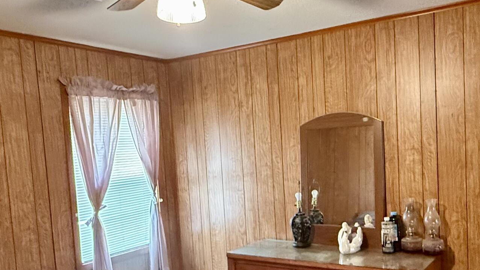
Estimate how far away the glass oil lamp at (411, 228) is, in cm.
312.9
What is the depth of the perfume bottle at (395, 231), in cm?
319.0
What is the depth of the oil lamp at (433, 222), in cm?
303.7
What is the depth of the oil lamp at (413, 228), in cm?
312.9
